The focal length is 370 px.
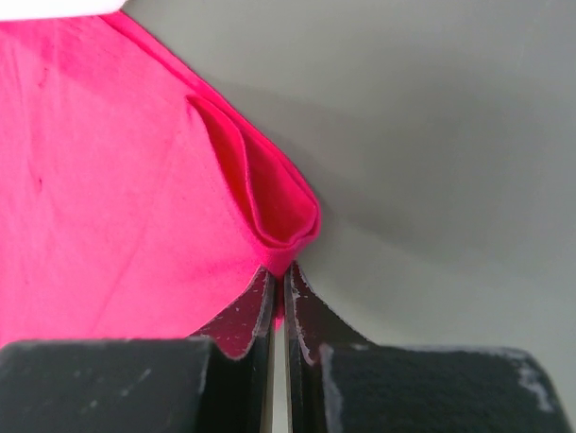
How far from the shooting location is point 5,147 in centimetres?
30.1

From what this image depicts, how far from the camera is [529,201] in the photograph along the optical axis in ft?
0.415

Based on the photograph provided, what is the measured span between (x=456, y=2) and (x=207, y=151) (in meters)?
0.124

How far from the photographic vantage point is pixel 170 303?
0.749 ft

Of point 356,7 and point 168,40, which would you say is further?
point 168,40

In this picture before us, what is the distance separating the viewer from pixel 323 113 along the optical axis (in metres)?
0.159

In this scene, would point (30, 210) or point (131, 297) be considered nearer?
point (131, 297)

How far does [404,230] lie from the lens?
152mm

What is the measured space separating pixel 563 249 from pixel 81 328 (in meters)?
0.317

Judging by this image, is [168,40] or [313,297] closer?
[313,297]

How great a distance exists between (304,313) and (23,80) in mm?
294

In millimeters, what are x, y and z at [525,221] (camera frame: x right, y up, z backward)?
(84, -2, -128)

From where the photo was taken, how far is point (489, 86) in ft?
0.411

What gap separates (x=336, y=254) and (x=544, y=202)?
83 millimetres

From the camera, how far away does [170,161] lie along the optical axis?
205mm

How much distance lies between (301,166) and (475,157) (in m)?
0.072

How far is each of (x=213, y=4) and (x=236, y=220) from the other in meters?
0.105

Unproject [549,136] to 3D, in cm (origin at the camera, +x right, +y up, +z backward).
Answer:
(8.6, 2.6, -12.0)

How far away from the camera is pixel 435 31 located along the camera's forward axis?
0.130m

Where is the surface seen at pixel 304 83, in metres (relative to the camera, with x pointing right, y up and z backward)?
(0.007, 0.058, -0.161)

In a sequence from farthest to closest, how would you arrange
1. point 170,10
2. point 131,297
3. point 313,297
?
point 131,297 → point 170,10 → point 313,297

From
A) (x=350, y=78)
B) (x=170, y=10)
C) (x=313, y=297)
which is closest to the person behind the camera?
(x=313, y=297)

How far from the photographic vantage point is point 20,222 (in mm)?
317
